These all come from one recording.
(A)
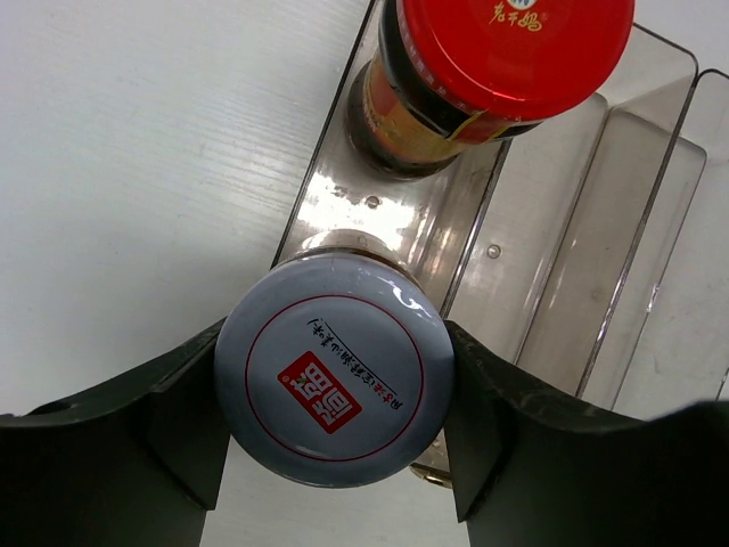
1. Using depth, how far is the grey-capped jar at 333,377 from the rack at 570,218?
0.222 meters.
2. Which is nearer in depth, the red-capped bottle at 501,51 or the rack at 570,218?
The red-capped bottle.
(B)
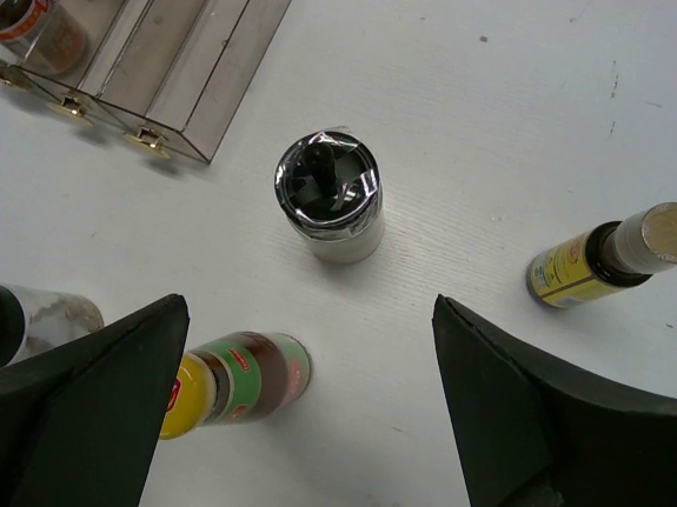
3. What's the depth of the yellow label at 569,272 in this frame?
0.273 meters.
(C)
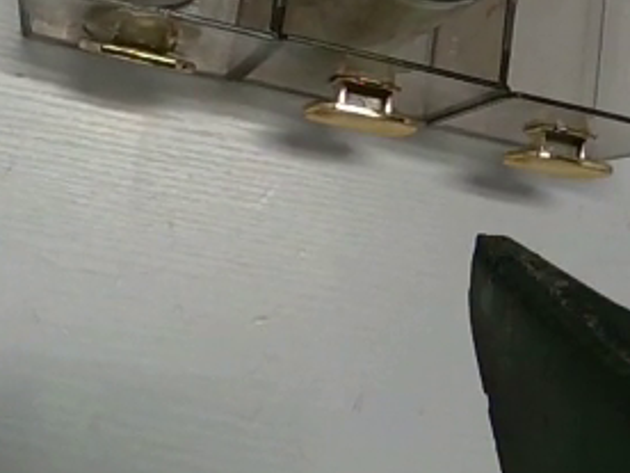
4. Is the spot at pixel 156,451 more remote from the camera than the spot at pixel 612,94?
Nope.
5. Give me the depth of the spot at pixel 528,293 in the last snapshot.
0.122 meters.
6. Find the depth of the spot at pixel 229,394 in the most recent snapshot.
0.329 meters.
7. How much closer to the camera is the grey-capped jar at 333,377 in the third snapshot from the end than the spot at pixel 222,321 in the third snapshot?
0.219 meters.
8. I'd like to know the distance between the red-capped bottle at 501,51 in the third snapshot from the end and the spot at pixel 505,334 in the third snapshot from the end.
0.191 meters.
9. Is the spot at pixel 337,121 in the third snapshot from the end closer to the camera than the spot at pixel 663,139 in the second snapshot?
Yep.
